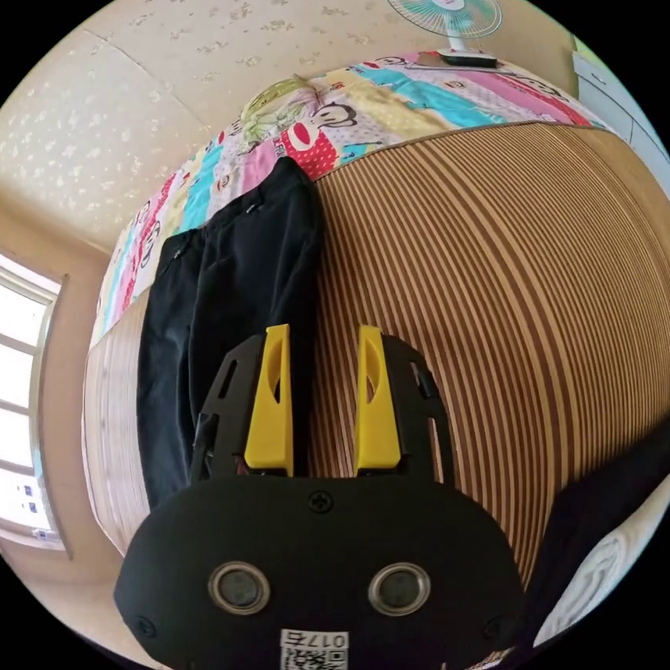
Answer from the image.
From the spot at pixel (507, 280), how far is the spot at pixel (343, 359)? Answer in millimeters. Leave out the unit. 176
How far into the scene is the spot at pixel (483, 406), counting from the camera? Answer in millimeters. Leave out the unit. 151
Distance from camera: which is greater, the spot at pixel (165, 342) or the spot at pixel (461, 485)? spot at pixel (165, 342)
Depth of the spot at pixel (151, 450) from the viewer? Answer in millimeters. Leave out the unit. 280
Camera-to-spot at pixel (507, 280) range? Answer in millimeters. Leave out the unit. 166
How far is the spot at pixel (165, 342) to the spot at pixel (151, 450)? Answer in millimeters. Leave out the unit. 208
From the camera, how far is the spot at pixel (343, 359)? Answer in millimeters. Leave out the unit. 208
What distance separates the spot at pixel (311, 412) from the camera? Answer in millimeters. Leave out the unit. 206
